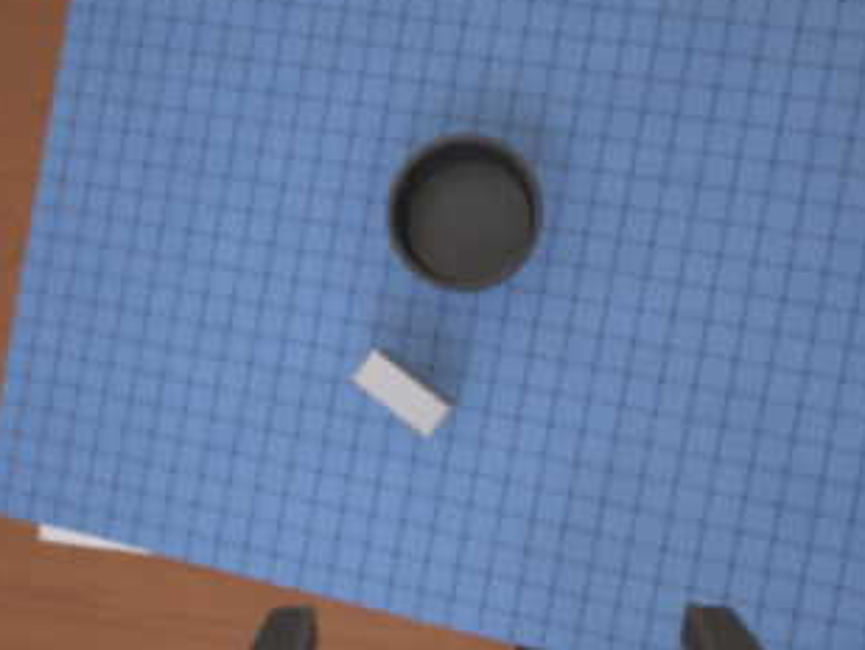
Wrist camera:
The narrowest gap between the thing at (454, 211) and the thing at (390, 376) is 0.044m.
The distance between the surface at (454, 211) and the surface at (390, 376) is 0.101m.
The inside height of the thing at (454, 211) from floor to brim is 0.028m.
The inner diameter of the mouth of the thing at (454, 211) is 0.074m.
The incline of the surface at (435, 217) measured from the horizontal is 0 deg.
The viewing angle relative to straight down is 9 deg.
